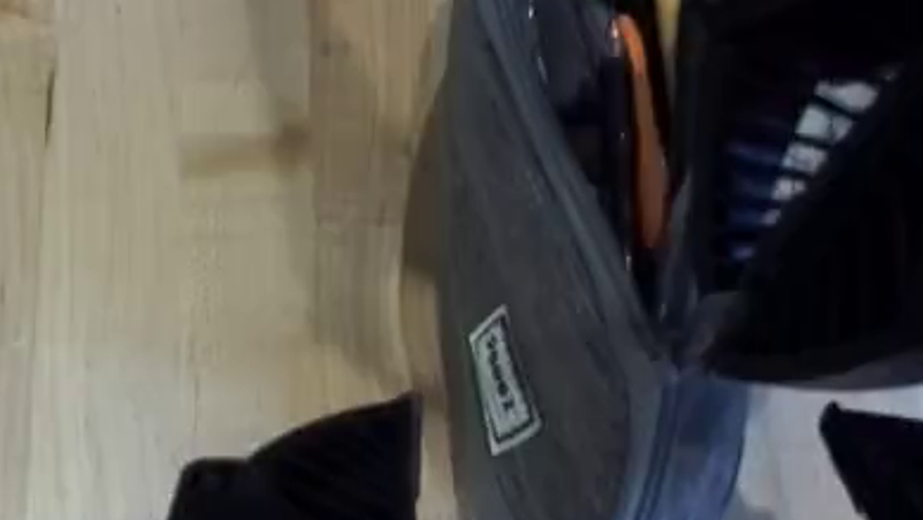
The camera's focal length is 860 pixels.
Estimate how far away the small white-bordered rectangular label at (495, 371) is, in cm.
24.6
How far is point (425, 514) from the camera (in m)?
0.28
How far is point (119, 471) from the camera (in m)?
0.28
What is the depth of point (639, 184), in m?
0.23
